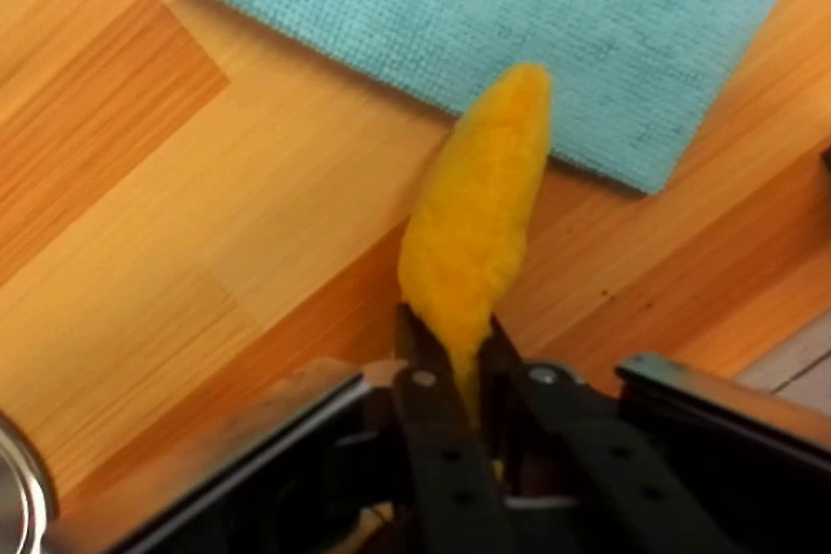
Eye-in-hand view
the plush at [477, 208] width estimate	0.029 m
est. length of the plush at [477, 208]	0.065 m
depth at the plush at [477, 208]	0.149 m
